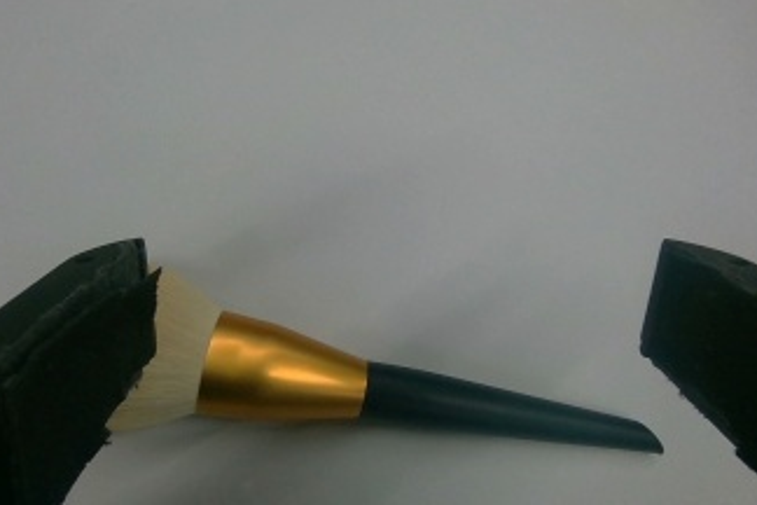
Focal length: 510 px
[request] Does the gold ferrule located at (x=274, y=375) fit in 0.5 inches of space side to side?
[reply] nope
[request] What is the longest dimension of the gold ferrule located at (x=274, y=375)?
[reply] around 1.9 inches
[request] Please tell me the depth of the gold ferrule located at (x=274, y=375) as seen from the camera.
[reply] 5.8 inches from the camera.
